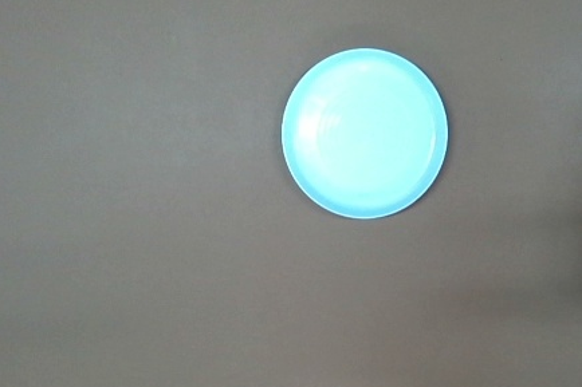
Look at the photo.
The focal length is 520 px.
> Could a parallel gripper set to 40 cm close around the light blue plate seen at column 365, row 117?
Yes.
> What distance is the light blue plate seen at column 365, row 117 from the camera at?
587 mm.
